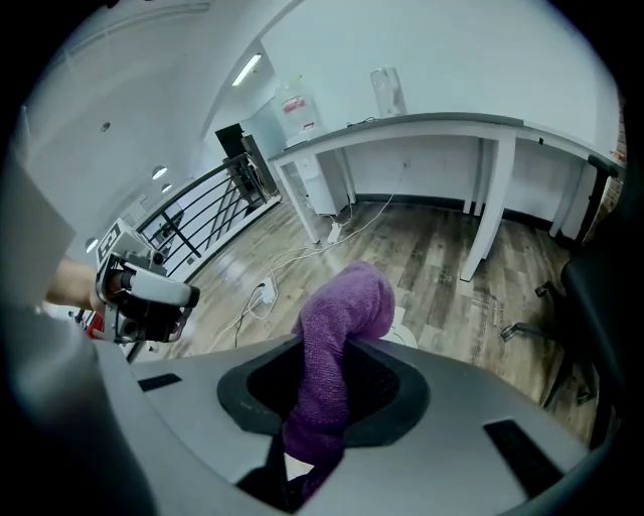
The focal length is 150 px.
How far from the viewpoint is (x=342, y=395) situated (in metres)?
0.085

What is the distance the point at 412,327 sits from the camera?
60.3 cm

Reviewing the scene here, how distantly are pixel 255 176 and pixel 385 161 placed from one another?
7.413ft

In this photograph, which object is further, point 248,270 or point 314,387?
point 248,270

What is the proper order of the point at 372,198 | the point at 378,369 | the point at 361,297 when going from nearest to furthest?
the point at 378,369
the point at 361,297
the point at 372,198

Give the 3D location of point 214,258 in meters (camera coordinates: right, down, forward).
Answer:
(-1.594, -0.012, 1.921)

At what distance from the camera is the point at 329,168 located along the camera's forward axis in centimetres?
129.6

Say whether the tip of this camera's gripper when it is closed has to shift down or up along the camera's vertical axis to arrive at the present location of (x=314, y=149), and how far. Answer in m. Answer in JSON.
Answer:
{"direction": "up", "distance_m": 0.588}

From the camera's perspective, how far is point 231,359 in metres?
0.058

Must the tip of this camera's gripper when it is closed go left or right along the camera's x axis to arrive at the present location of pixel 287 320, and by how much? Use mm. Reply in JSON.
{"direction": "left", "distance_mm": 216}

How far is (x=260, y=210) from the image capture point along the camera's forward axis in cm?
248.0

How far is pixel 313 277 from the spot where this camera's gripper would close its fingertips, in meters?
0.929

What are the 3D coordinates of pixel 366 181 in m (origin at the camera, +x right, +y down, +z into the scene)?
(0.419, -0.777, 1.402)

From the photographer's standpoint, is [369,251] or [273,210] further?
[273,210]

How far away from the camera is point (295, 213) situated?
1.979 meters

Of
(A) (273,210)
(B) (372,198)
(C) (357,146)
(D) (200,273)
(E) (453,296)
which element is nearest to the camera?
(E) (453,296)

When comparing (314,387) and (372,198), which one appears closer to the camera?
(314,387)

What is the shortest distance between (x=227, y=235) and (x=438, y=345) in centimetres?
273.9

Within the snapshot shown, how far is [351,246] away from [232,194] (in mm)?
3409

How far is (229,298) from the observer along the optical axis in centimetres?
117.1

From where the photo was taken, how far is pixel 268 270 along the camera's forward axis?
1.263 m

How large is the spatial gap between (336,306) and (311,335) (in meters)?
0.026

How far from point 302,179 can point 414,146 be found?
3.458ft

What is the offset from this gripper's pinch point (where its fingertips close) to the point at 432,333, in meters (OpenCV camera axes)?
(0.477, 0.271, 0.442)

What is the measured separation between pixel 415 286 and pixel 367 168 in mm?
1152

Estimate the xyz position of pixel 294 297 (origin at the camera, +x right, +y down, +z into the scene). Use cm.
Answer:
(-19.8, 24.9, 95.7)

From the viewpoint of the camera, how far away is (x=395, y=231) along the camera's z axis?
3.568ft
